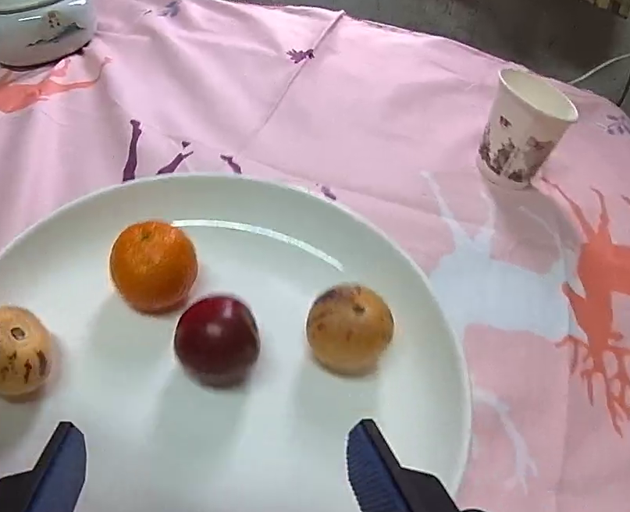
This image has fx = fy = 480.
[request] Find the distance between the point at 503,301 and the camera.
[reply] 0.287 metres
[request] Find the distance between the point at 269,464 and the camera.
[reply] 0.199 metres
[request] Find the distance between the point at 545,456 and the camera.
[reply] 0.220 metres
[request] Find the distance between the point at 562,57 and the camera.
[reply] 0.925 metres
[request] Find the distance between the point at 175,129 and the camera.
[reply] 0.370 metres
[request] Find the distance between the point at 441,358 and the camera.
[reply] 0.224 metres
